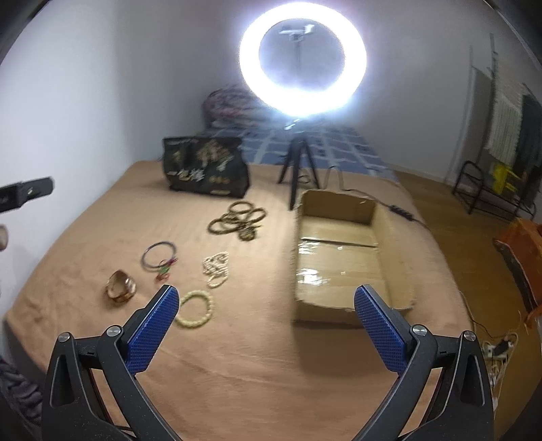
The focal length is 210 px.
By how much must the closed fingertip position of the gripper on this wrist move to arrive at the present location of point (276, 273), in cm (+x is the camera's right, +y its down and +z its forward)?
(1.4, 4.1, 20.2)

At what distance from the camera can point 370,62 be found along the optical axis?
109.0 cm

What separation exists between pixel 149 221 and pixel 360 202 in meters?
0.472

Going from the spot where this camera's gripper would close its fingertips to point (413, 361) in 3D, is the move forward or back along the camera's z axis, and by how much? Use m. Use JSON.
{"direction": "back", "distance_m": 0.083}

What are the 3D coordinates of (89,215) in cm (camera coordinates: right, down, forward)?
(-51.1, -3.0, 43.7)

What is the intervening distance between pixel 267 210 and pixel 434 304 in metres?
0.405

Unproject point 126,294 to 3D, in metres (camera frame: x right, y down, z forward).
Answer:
(-0.226, 0.112, 0.268)

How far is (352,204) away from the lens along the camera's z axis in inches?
16.33

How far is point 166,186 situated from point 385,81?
67.45 inches

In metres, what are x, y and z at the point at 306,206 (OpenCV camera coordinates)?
(0.084, -0.041, 0.436)

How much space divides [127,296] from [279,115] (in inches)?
45.93

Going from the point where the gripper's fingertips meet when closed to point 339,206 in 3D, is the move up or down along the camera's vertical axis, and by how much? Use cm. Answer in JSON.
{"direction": "up", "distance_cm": 7.6}

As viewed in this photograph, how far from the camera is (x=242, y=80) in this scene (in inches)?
39.84

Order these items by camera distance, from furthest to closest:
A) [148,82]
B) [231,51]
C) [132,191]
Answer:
[231,51], [148,82], [132,191]

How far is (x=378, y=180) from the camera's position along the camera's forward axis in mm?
626

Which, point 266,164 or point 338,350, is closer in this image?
point 338,350

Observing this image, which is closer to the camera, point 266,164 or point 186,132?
point 266,164

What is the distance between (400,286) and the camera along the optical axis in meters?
0.255

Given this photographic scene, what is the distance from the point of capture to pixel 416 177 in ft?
5.085

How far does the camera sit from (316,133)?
3.672 ft

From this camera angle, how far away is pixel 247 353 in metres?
0.228

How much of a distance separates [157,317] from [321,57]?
18.45 inches

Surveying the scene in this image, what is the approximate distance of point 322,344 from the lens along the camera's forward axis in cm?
23.7

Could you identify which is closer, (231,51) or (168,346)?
(168,346)

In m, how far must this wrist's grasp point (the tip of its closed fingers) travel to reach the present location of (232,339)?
0.167

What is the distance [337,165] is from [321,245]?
47.5 centimetres

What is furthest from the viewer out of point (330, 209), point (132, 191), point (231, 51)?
point (231, 51)
